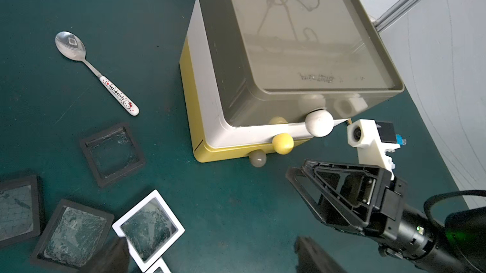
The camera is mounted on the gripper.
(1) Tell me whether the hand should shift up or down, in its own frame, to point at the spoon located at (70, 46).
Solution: up
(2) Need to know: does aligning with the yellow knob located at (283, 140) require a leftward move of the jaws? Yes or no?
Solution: no
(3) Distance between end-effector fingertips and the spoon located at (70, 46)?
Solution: 15.0 inches
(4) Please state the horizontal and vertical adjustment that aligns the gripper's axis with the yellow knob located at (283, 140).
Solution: 3.7 inches right and 2.2 inches down
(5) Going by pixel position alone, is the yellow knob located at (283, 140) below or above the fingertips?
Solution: above
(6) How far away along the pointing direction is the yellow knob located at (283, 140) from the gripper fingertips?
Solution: 7.4 inches
